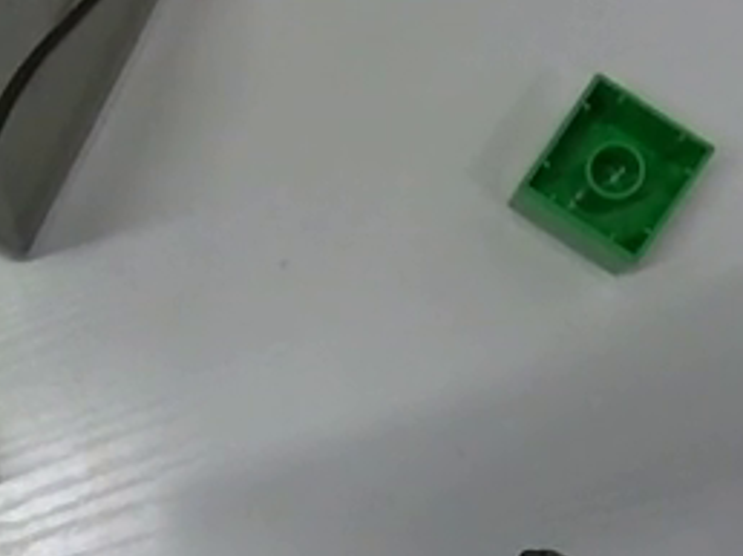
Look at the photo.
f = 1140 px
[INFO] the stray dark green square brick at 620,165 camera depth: 0.26 m
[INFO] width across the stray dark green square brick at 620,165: 0.03 m
